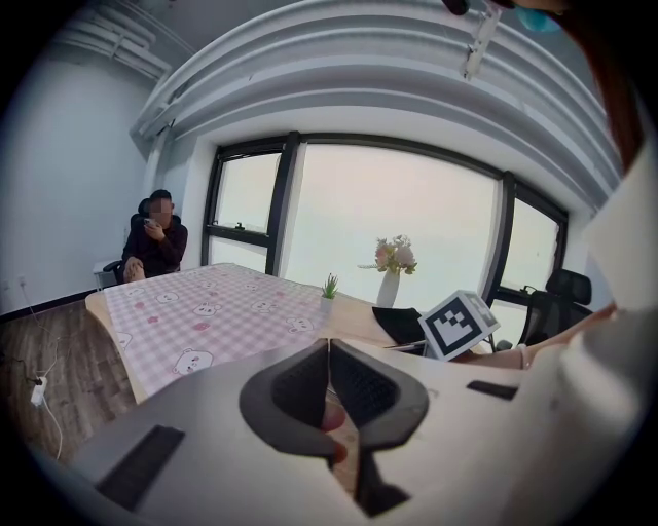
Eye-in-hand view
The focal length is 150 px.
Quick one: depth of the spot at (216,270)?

Around 29.9 in.

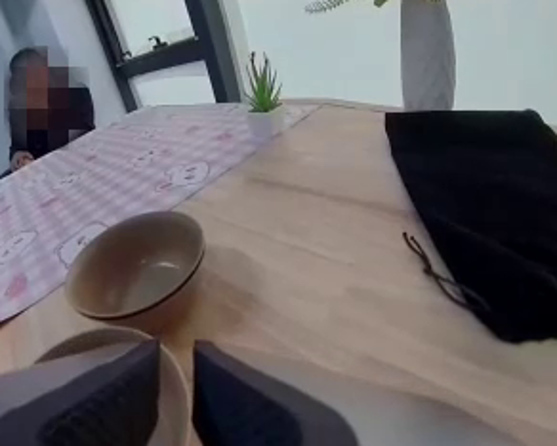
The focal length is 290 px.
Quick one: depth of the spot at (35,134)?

Around 41.4 in.

